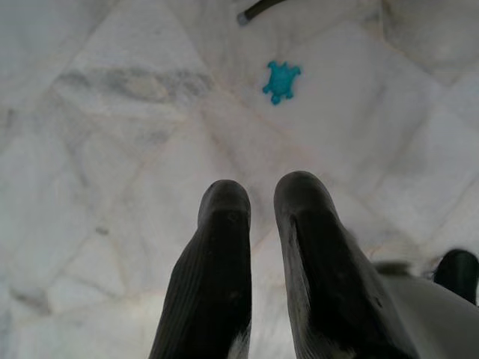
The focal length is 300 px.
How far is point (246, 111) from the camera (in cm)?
66.5
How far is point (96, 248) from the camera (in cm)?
70.0
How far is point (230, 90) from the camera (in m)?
0.671
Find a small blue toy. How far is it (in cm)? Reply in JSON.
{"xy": [281, 78], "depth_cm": 64.0}
